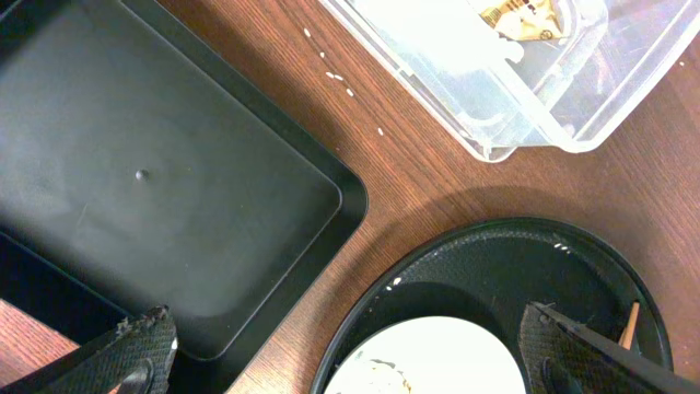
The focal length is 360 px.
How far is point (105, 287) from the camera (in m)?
0.244
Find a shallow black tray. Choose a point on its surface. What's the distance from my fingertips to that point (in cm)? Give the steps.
Where the fingertips would meet: pixel (347, 323), depth ≈ 9.5 cm
Shallow black tray: pixel (210, 235), depth ≈ 25.9 cm
Forward = object depth - fingertip depth = 25.9 - 9.5 = 16.4 cm
Right of the fingertips ≈ -10.2 cm
Down from the fingertips ≈ -0.6 cm
Straight-line distance = √(forward² + right² + down²) = √(16.4² + (-10.2)² + (-0.6)²) = 19.3 cm
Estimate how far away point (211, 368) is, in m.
0.258
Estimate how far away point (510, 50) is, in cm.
29.0
